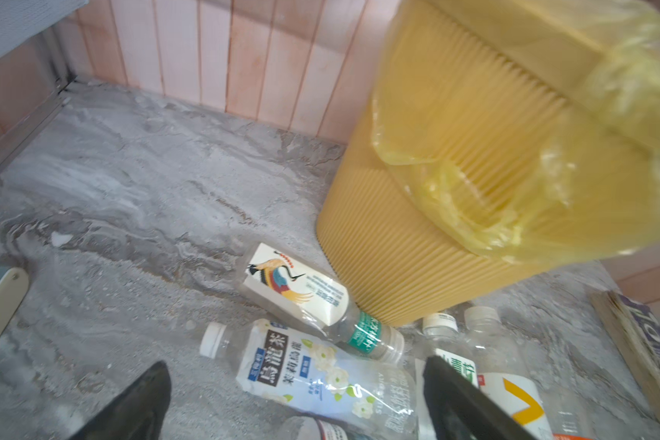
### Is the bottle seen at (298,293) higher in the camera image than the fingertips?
Yes.

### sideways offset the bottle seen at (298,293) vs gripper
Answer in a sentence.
To line the gripper up with the bottle seen at (298,293), it needs to move 4 mm right.

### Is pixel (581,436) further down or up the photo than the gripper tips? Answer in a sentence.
In the photo, pixel (581,436) appears further down.

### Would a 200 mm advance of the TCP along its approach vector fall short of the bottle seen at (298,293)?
no

